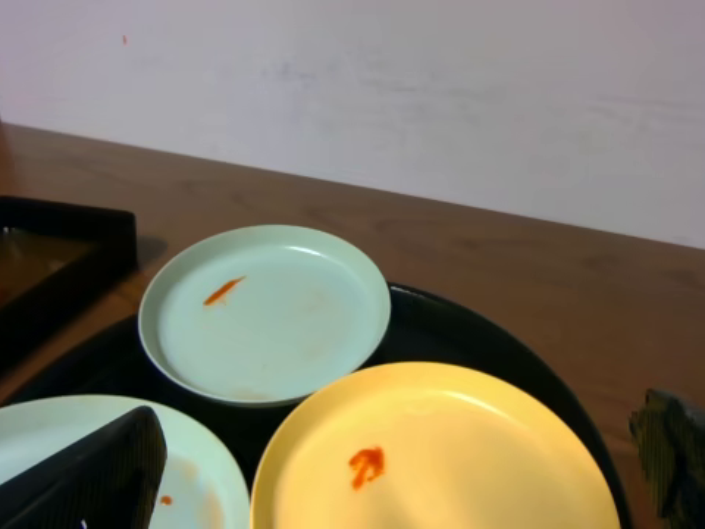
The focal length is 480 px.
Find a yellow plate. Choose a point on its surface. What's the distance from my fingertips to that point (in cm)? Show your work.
Where the fingertips would meet: pixel (385, 437), depth ≈ 9.5 cm
Yellow plate: pixel (489, 468), depth ≈ 27.6 cm
Ahead = object depth - fingertip depth = 27.6 - 9.5 = 18.1 cm
Right of the fingertips ≈ 6.0 cm
Down from the fingertips ≈ 8.5 cm
Total distance = √(ahead² + right² + down²) = √(18.1² + 6.0² + 8.5²) = 20.9 cm
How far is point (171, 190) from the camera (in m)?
0.63
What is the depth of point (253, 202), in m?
0.61
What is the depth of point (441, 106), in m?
0.58
